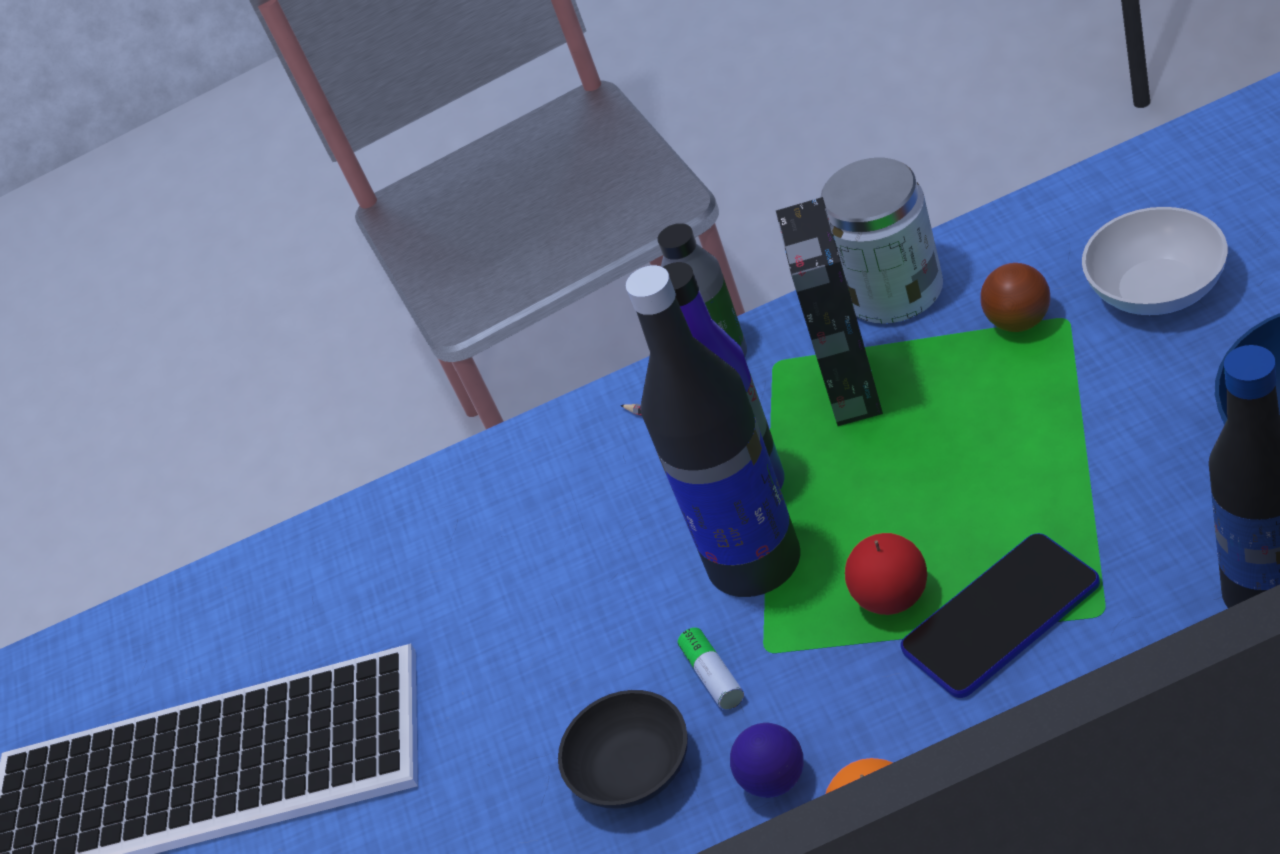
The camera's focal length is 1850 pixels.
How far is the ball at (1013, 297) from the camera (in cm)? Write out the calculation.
Actual span ≈ 5.5 cm
Endpoints: (990, 321), (1039, 272)
Span in pixels = √((1039 − 990)² + (321 − 272)²) = 69 px
Depth = focal length × actual span / span in pixels = 1850 × 5.5 / 69 = 147.5 cm
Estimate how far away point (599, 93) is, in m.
2.765
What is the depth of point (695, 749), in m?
1.342
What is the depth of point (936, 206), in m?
3.080
